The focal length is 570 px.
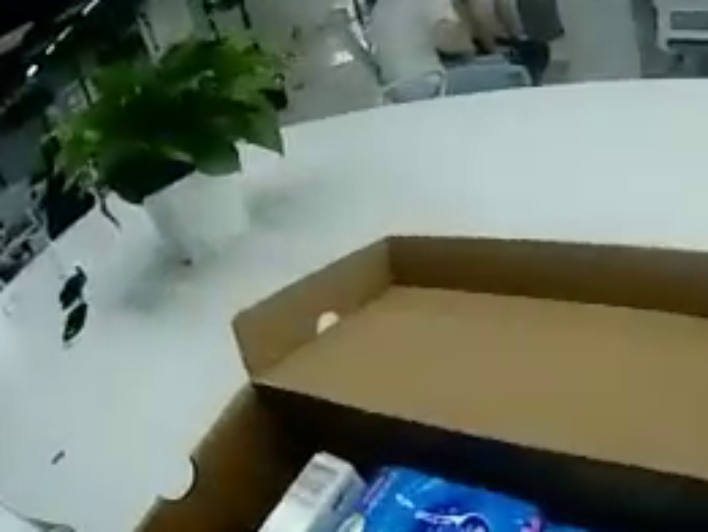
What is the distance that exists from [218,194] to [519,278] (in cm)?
55.6

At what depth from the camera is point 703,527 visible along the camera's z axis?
6.80 inches

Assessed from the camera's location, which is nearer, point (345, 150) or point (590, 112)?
point (590, 112)

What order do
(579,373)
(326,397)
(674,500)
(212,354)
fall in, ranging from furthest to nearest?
1. (212,354)
2. (326,397)
3. (579,373)
4. (674,500)

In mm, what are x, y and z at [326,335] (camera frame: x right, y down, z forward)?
(-19, 46, 386)

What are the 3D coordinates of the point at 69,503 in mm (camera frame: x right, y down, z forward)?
(-306, 216, 493)

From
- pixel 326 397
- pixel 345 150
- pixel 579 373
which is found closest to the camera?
pixel 579 373

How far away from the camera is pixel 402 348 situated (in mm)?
336

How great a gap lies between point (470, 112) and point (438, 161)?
215 millimetres

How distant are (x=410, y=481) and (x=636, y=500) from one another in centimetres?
11.3

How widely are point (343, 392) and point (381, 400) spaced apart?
0.087ft

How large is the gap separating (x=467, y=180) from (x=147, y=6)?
224.98 inches

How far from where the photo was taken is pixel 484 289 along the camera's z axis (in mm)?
390

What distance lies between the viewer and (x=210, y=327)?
65.5cm

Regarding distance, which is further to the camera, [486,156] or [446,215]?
[486,156]

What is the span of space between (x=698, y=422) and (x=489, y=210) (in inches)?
17.35

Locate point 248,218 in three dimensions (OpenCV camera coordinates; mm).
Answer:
(-171, -76, 900)

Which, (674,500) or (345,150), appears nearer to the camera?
(674,500)

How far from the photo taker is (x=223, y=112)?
29.30 inches

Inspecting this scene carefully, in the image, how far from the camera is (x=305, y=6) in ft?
17.67

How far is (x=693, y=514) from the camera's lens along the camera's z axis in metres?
0.17

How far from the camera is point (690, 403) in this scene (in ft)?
0.70

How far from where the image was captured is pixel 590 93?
869mm
